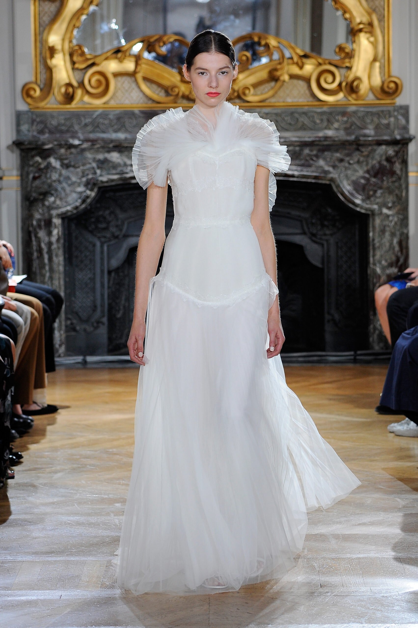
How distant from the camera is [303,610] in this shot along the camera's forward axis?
10.6 ft

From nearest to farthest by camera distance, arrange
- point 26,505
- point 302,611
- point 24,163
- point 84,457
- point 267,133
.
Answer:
point 302,611, point 267,133, point 26,505, point 84,457, point 24,163

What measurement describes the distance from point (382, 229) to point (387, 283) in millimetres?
3854

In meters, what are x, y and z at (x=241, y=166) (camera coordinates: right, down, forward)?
(0.08, -0.36, 3.71)

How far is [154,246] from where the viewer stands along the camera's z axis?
3762 millimetres

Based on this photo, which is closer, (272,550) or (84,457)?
(272,550)

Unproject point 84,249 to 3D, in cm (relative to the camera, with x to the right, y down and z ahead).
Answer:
(-119, -62, 1437)

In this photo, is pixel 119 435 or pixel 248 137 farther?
pixel 119 435

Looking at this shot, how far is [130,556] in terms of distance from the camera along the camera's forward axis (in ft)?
11.6

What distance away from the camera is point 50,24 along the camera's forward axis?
44.6ft

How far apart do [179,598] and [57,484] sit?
2206mm

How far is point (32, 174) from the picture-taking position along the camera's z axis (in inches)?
533

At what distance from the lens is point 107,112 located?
44.4 feet

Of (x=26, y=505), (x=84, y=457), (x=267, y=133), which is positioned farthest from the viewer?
(x=84, y=457)

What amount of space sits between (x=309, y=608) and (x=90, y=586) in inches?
23.0

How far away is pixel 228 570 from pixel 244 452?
304 millimetres

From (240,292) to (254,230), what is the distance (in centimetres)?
24

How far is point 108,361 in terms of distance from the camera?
45.4 ft

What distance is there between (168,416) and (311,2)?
1046 cm

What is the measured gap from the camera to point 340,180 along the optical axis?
13.7 meters

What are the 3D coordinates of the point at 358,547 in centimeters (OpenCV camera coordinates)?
(40, 63, 405)

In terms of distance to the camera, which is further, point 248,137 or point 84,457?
point 84,457

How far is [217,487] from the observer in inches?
140
